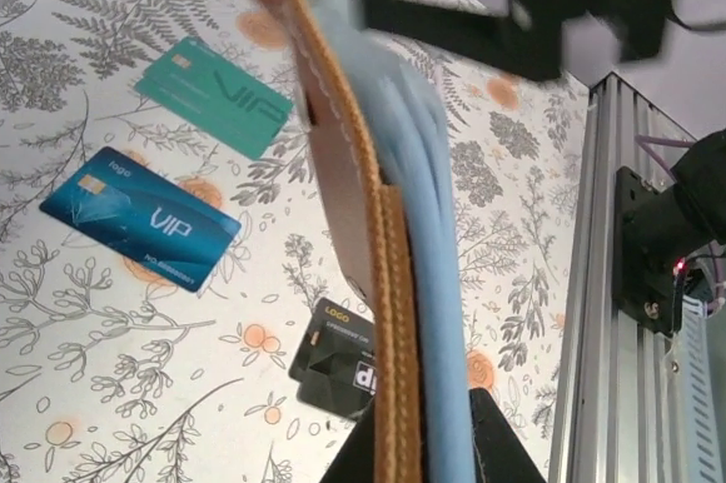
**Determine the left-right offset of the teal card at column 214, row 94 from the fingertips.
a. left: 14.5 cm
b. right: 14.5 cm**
a

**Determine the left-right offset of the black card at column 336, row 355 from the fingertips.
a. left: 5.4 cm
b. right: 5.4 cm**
a

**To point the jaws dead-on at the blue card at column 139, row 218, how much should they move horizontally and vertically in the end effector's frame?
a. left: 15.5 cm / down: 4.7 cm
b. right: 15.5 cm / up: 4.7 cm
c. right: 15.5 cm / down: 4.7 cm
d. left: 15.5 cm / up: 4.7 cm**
a

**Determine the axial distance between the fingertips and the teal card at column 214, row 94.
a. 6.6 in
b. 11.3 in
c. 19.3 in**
b

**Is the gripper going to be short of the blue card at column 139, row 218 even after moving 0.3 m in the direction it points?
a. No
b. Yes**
a

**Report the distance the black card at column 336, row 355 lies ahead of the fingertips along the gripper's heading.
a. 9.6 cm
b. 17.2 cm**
b

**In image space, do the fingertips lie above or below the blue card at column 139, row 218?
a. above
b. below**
b

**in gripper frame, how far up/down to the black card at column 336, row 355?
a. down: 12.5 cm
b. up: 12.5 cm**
a

